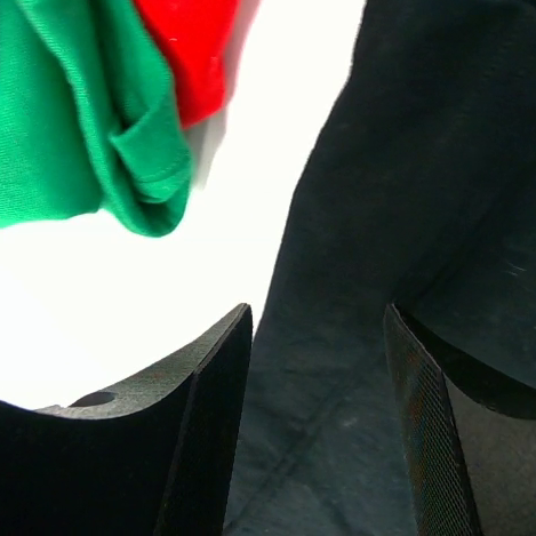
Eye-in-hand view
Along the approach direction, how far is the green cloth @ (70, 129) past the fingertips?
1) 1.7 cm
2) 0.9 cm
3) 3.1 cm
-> 3
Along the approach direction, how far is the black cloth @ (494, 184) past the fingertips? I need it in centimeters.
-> 1.7 cm
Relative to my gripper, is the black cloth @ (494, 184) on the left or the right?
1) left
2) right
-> 2
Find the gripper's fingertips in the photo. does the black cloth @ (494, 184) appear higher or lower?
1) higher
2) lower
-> 1
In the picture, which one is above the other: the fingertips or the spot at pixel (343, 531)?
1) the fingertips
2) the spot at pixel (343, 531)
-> 1
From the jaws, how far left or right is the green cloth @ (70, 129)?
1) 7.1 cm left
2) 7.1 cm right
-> 1
